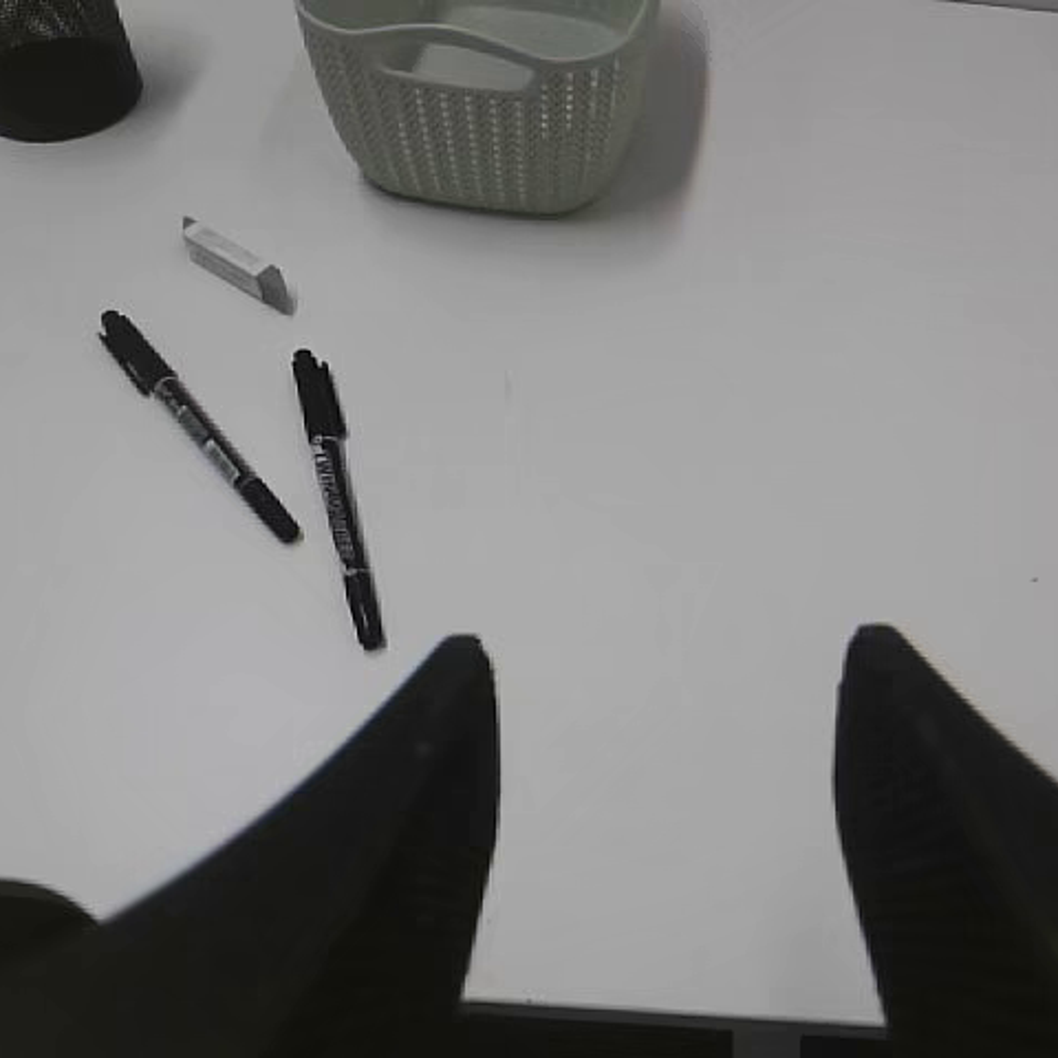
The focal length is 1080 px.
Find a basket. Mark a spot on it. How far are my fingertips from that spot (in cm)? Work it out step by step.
Where the fingertips would meet: at (675, 716), depth ≈ 12.1 cm
Basket: at (479, 91), depth ≈ 44.3 cm
Forward = object depth - fingertip depth = 44.3 - 12.1 = 32.2 cm
Right of the fingertips ≈ -8.3 cm
Down from the fingertips ≈ -18.8 cm
Distance = √(forward² + right² + down²) = √(32.2² + (-8.3)² + (-18.8)²) = 38.2 cm
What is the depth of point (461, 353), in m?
0.45
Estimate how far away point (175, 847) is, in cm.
32.4
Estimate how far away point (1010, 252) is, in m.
0.52
